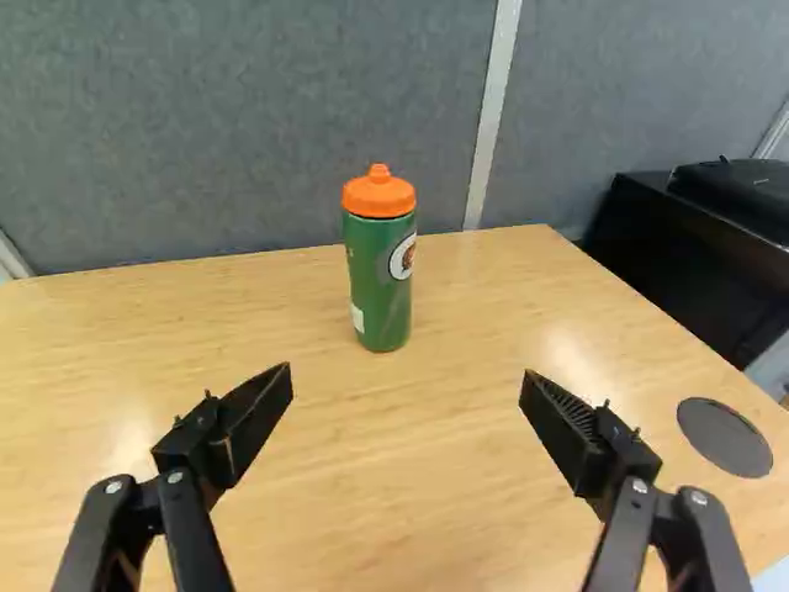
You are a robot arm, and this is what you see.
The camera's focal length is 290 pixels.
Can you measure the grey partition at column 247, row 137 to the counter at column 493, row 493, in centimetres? Close to 58.0 centimetres.
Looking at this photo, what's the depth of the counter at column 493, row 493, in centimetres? That's 25.6 centimetres.
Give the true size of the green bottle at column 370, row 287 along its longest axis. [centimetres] close to 21.2 centimetres
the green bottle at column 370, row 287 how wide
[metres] Looks like 0.067 metres.
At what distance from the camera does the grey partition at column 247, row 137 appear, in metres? The camera is 0.458 metres from the grey partition at column 247, row 137.
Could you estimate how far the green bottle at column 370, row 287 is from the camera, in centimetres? The depth is 30.8 centimetres.
